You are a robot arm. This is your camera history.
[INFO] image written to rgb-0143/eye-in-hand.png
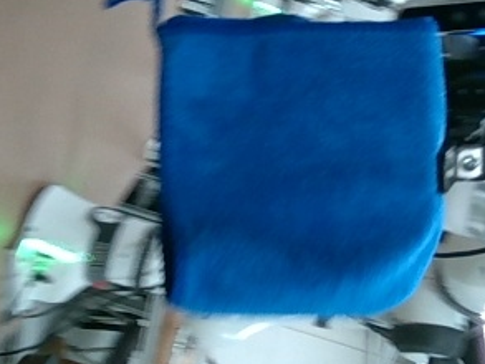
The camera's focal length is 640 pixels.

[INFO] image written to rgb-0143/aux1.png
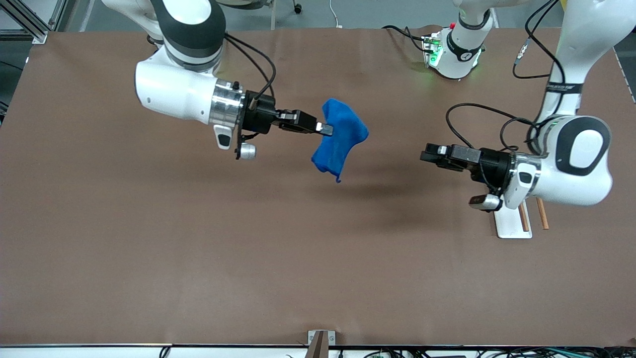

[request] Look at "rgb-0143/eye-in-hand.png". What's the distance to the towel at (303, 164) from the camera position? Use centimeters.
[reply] The camera is 20.4 cm from the towel at (303, 164).
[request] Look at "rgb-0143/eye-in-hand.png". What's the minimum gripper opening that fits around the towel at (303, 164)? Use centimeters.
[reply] Something like 8.9 cm.
